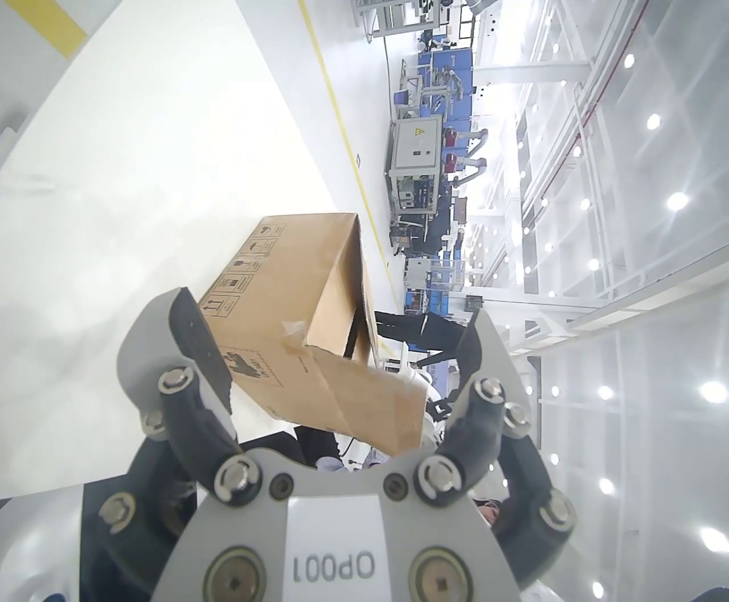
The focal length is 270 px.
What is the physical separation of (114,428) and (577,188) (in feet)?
26.082

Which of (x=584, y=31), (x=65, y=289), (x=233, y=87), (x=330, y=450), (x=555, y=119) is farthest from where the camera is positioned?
(x=555, y=119)

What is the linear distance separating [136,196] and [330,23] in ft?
9.022

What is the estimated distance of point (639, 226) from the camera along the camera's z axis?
4.289 meters

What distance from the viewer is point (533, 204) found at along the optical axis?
21.985 feet

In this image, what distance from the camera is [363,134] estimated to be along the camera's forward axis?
3.220 m

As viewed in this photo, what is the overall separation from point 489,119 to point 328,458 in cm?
807.3

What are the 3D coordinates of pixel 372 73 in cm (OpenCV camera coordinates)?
(32.8, -280.1, 332.4)

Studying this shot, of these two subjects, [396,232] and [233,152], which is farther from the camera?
[396,232]

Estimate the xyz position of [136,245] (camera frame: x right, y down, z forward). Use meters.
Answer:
(-0.206, -0.050, 0.259)

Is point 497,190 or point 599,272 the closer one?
point 599,272

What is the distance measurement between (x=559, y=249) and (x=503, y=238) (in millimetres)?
1332

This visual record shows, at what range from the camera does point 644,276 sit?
4216mm

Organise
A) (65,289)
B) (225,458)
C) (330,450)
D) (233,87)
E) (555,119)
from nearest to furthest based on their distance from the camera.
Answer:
(225,458) → (65,289) → (233,87) → (330,450) → (555,119)

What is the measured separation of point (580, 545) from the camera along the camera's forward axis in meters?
4.521

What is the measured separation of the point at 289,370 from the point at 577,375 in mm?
7529

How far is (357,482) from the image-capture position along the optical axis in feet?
0.200

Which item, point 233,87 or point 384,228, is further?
point 384,228

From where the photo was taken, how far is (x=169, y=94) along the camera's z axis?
0.274m

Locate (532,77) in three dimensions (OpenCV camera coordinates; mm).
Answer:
(3771, -4416, 5127)

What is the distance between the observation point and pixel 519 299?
652.5cm

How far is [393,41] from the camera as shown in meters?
4.064

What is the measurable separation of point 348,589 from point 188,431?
0.162 feet
